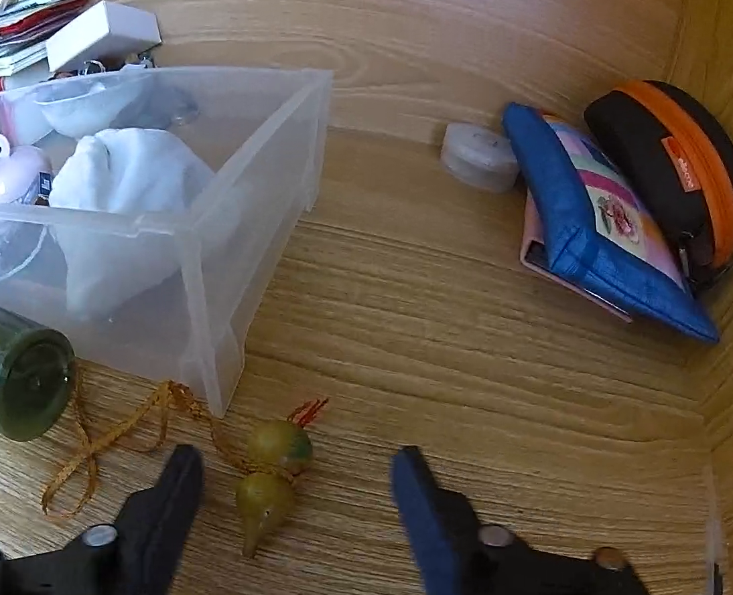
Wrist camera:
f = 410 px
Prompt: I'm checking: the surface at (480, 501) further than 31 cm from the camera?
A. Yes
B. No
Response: B

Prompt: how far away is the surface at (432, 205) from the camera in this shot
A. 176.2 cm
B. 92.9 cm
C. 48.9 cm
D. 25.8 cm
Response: D

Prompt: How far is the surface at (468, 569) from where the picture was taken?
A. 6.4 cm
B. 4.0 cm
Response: A

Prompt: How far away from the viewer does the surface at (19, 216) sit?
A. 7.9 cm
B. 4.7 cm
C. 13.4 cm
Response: A

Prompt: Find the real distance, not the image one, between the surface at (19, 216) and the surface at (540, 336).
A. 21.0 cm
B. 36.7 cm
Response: A

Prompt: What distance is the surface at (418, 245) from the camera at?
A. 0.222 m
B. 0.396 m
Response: A

